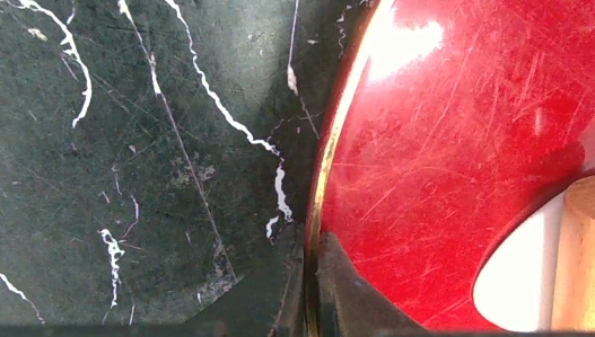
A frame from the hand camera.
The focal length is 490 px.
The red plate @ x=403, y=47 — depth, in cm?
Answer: Approx. 12.5 cm.
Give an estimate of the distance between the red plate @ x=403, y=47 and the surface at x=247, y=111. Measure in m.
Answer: Approx. 0.043 m.
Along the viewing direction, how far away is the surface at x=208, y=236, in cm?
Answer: Approx. 14.2 cm.
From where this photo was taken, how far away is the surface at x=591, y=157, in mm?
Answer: Approx. 161 mm.
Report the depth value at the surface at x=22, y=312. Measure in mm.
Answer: Approx. 138 mm.
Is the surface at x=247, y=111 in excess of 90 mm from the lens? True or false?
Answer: True.
